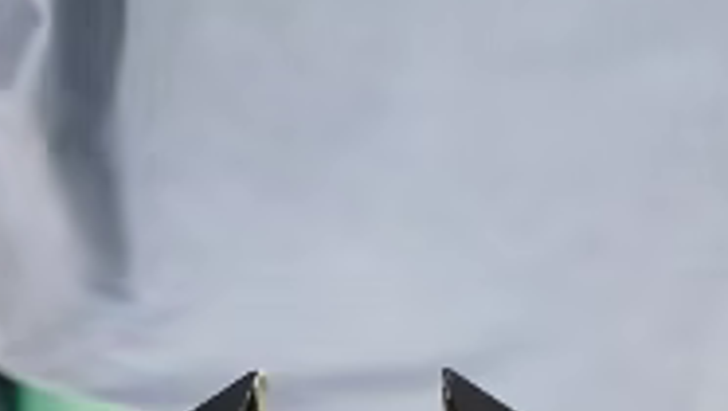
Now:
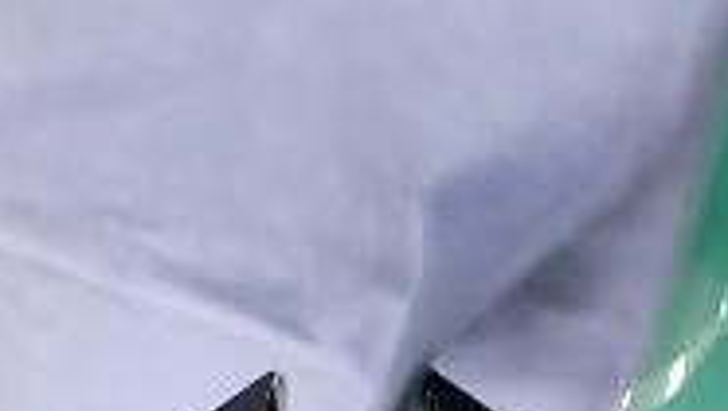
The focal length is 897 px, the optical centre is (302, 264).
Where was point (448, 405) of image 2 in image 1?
on the gripper
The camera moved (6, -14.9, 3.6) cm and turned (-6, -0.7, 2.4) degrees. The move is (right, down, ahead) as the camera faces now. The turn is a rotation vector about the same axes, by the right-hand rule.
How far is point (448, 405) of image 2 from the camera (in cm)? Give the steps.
In image 1: it moves with the camera, so can't triangulate
Estimated depth ≈ 15.4 cm
